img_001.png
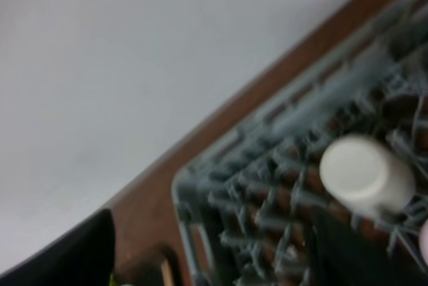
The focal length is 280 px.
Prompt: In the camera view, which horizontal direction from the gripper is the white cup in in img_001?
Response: right

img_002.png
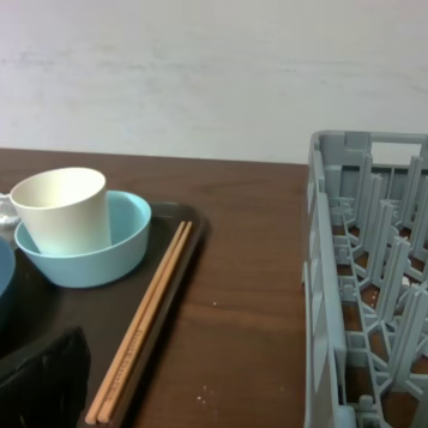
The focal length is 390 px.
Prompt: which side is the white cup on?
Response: left

